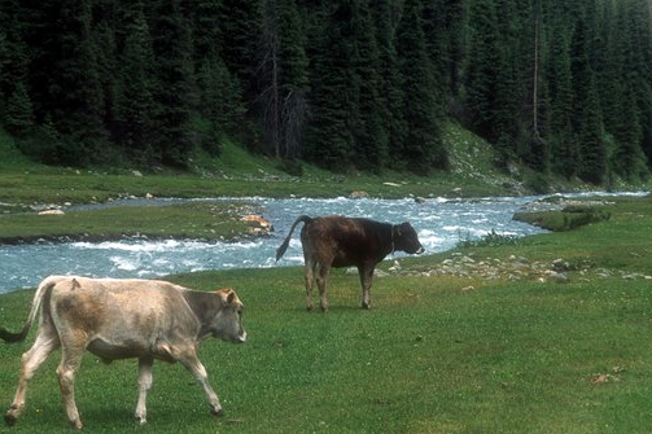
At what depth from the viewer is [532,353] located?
669 inches

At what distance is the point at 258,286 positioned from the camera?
28.9 m

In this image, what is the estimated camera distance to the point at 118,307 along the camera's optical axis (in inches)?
486

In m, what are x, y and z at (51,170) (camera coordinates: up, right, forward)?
(3.37, -19.86, 68.03)

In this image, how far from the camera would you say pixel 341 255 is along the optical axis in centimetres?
2404

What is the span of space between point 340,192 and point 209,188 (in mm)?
11874

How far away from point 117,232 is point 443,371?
98.5ft

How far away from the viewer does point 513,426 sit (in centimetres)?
1192

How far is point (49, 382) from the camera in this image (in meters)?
15.4

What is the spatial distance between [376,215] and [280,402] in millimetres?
43764

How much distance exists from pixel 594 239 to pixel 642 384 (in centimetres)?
2779

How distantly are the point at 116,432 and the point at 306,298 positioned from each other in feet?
43.0

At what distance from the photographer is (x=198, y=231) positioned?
4635 cm

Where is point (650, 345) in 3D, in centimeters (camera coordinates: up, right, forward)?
(-232, 585, 1725)

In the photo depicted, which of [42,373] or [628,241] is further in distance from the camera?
[628,241]

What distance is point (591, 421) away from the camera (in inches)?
473

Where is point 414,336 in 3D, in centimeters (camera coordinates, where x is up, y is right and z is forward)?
(-245, 181, 1950)

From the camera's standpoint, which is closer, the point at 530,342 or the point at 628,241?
the point at 530,342

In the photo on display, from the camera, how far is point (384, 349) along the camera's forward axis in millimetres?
18186

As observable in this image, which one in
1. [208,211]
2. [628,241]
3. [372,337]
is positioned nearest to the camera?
[372,337]

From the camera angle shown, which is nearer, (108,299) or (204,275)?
(108,299)

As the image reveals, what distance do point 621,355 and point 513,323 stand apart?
13.7ft

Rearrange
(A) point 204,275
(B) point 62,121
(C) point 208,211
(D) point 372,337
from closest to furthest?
(D) point 372,337
(A) point 204,275
(C) point 208,211
(B) point 62,121
